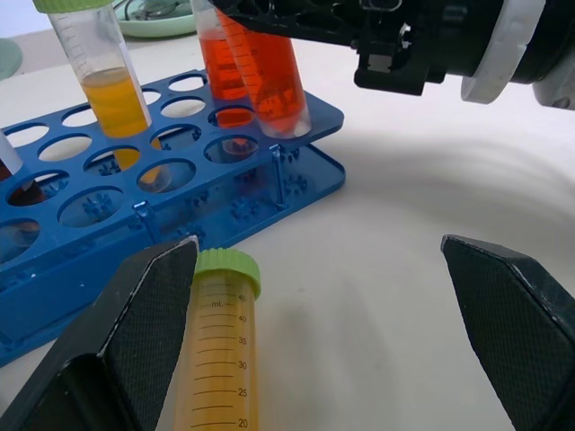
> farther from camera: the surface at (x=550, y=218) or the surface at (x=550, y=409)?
the surface at (x=550, y=218)
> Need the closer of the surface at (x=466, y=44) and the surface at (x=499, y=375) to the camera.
the surface at (x=499, y=375)
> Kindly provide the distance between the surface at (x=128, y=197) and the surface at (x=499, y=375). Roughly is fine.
about 15cm
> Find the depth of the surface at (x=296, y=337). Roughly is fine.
about 16cm
